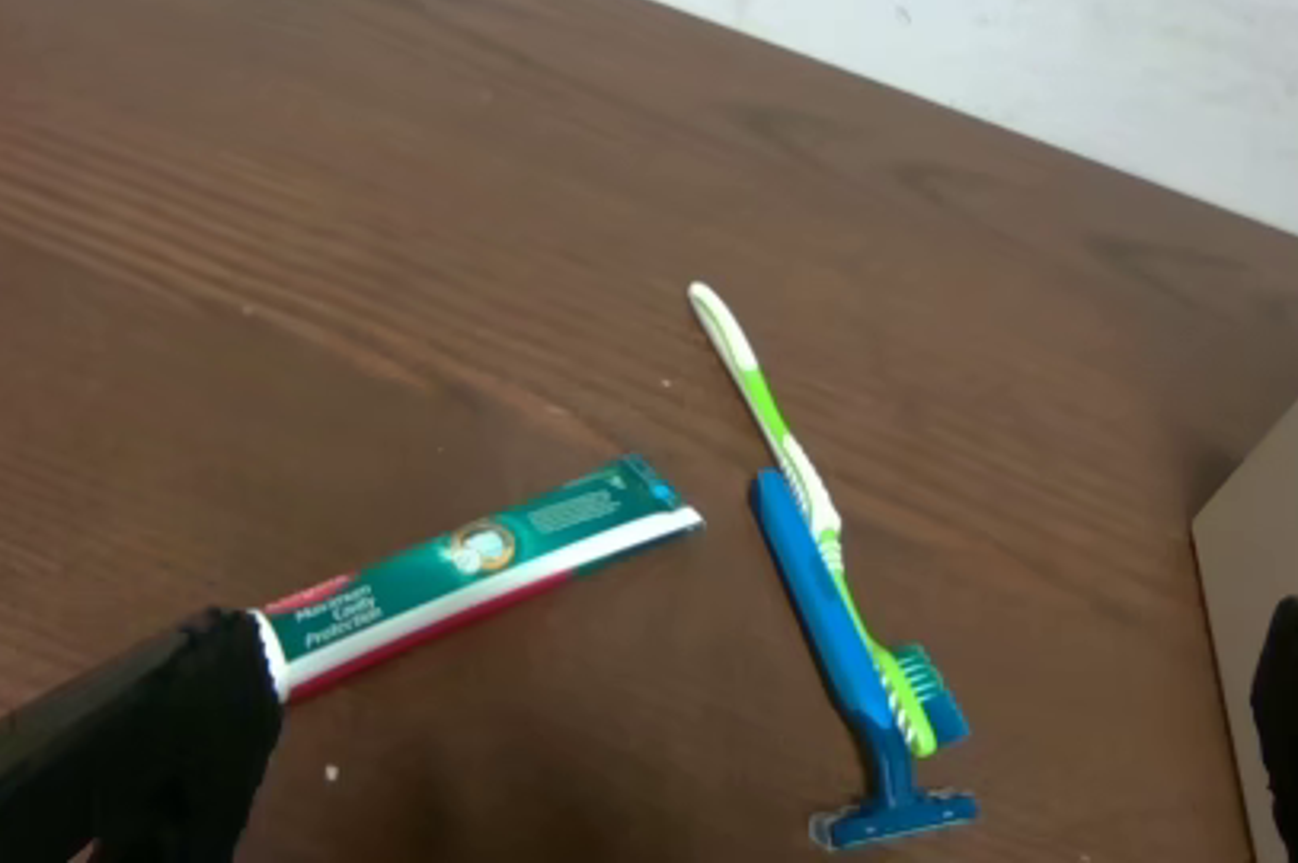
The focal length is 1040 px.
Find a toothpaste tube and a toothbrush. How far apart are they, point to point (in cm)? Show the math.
Toothpaste tube: at (372, 612), depth ≈ 23.6 cm
Toothbrush: at (919, 701), depth ≈ 27.2 cm
Difference across the image ≈ 13.5 cm
Depth difference = 27.2 - 23.6 = 3.6 cm
Distance = √(difference across the image² + depth difference²) = √(13.5² + 3.6²) = 14.0 cm
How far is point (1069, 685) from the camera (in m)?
0.307
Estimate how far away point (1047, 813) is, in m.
0.272
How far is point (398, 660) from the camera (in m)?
0.250
